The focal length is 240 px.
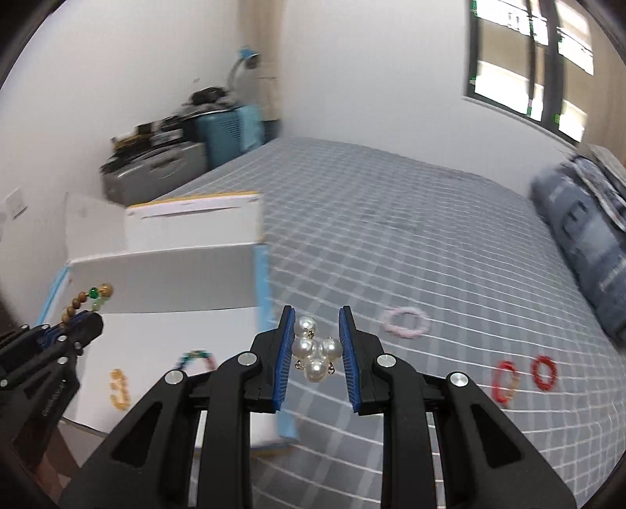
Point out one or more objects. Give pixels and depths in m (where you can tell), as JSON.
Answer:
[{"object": "multicoloured bracelet", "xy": [197, 358]}, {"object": "box", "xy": [164, 274], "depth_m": 0.287}, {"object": "pink bracelet", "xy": [405, 321]}, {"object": "red cord bracelet", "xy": [504, 382]}, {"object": "folded duvet", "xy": [578, 243]}, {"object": "grey checked bed", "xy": [391, 243], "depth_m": 0.561}]

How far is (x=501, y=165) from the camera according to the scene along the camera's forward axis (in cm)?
87.0

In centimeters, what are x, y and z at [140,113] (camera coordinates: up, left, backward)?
(62.9, 79.4, -70.8)

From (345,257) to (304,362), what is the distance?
40.3 cm

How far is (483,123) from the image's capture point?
0.81 metres

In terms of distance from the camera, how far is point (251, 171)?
0.90 metres

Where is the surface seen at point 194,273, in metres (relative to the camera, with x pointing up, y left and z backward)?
(-0.026, 0.172, -0.300)

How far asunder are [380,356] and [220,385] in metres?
0.05

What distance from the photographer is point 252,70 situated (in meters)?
1.01

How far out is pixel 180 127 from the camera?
0.84m

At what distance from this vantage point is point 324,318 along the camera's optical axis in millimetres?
360

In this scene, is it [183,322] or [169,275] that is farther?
[183,322]

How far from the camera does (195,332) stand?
0.31 metres

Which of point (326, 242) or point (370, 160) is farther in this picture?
point (370, 160)

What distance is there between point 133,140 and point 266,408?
1.09 meters

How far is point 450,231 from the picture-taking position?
0.64 m

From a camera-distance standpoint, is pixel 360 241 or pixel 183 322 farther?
pixel 360 241

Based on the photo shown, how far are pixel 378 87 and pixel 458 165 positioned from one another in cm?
54.2
